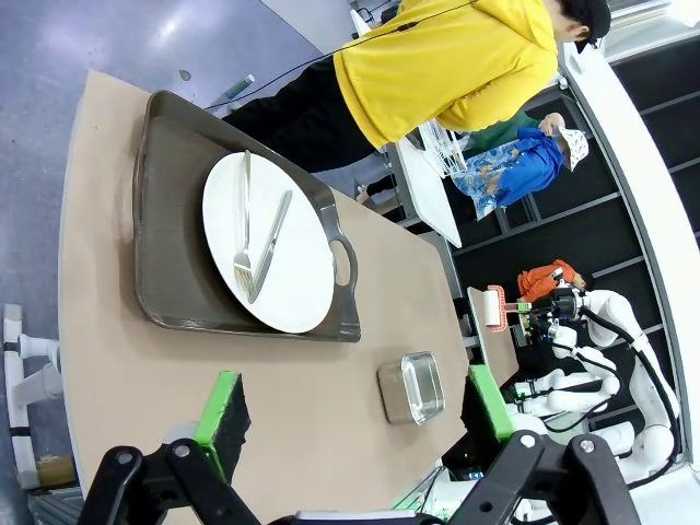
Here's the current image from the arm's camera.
* **estimated depth of the surface at (599, 271):** 3.65m
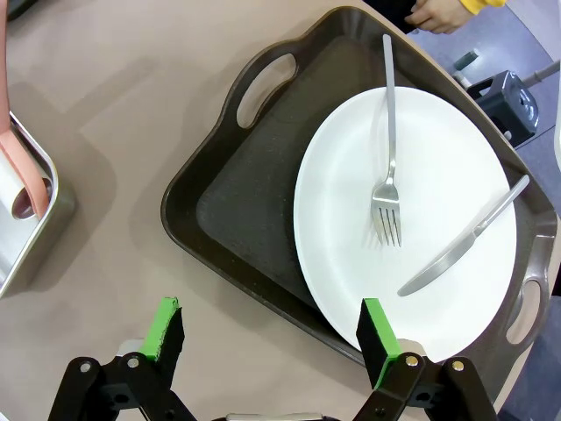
* **estimated depth of the matching tray at (229, 202):** 0.24m
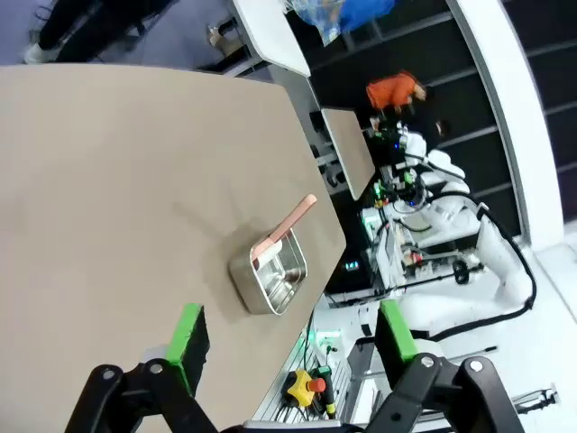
* **estimated depth of the surface at (316, 407):** 0.89m
